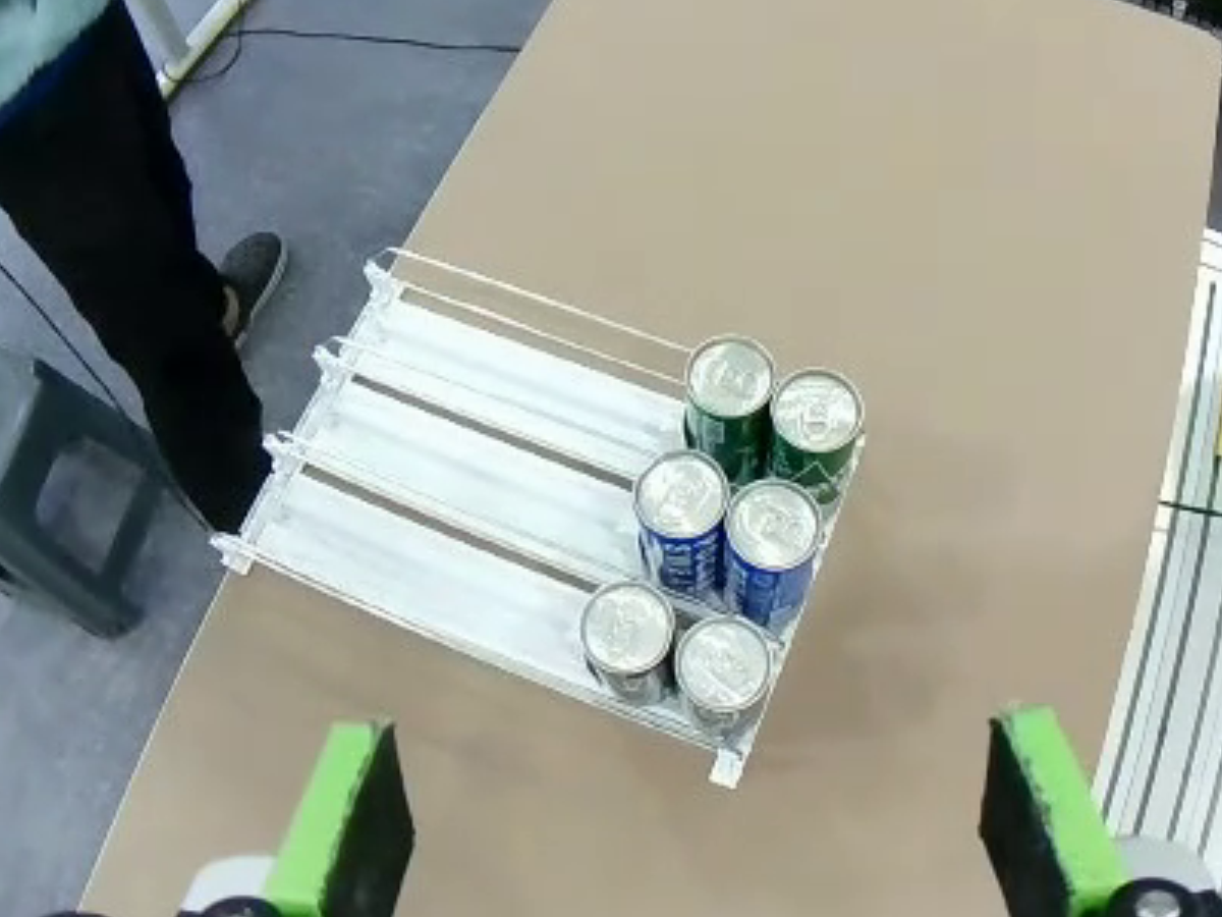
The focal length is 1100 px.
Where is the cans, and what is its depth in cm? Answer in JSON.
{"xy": [731, 539], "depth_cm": 57.6}
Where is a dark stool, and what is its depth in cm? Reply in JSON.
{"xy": [25, 478], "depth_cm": 131.3}
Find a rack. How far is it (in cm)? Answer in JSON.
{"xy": [465, 478], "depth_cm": 74.0}
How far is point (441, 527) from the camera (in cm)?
73.0
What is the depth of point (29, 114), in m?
0.851
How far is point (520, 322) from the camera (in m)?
0.794
